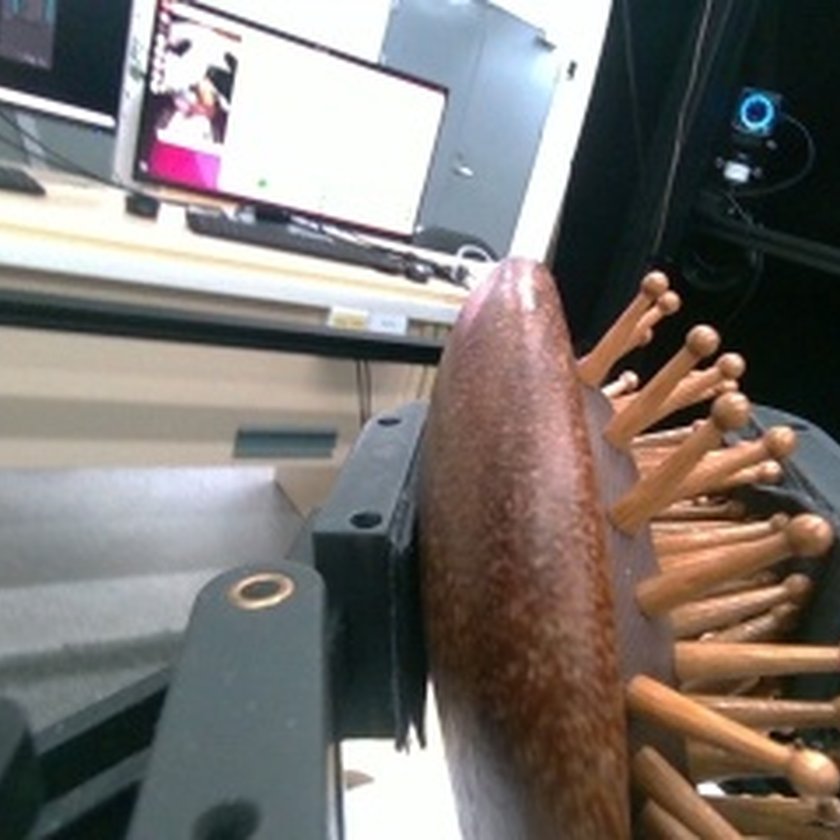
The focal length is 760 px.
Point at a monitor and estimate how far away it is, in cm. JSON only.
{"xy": [278, 127], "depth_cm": 157.5}
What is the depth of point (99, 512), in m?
1.764
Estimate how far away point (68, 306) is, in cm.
92.5
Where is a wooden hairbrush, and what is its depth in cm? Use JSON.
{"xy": [551, 701], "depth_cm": 6.7}
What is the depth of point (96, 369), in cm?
127.5
